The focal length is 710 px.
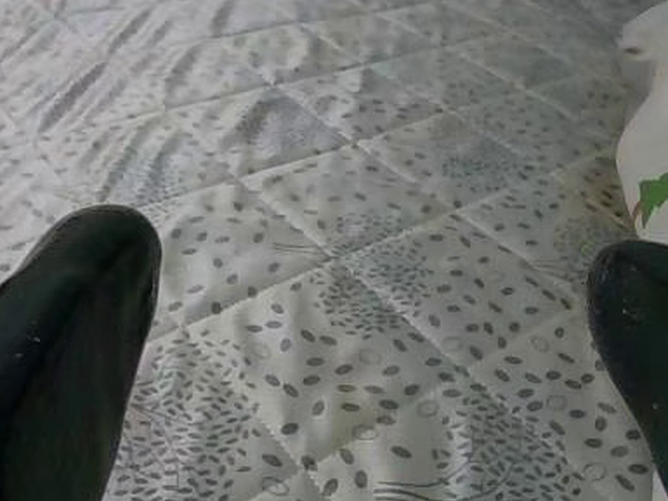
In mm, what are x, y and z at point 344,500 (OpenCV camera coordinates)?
(4, 102, 290)

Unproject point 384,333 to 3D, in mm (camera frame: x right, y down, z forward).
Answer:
(26, 42, 361)

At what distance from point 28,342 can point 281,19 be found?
2.070 ft

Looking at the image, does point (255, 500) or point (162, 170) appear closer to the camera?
point (255, 500)

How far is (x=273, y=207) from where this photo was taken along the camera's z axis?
0.432 m

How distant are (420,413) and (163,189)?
0.213 m

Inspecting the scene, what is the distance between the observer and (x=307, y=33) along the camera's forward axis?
636 millimetres

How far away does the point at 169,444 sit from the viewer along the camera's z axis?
0.300 meters

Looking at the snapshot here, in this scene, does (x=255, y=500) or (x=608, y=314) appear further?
(x=255, y=500)

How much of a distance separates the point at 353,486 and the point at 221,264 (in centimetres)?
14.7

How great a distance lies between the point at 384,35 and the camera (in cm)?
65.2

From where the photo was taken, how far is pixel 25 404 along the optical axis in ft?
0.206

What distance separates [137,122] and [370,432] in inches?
11.44

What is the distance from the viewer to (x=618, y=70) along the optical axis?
2.134 feet

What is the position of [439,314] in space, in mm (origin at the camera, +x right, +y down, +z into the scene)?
(56, 34, 375)

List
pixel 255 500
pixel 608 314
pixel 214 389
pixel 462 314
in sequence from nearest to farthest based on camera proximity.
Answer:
1. pixel 608 314
2. pixel 255 500
3. pixel 214 389
4. pixel 462 314

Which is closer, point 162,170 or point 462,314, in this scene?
point 462,314

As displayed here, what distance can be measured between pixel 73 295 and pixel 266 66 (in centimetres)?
52.5

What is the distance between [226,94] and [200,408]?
0.947ft

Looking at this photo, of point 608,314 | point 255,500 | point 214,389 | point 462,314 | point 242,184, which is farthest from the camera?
point 242,184

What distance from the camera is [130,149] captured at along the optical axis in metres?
0.463

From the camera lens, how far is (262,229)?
0.413 meters

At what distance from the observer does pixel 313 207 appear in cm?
43.6
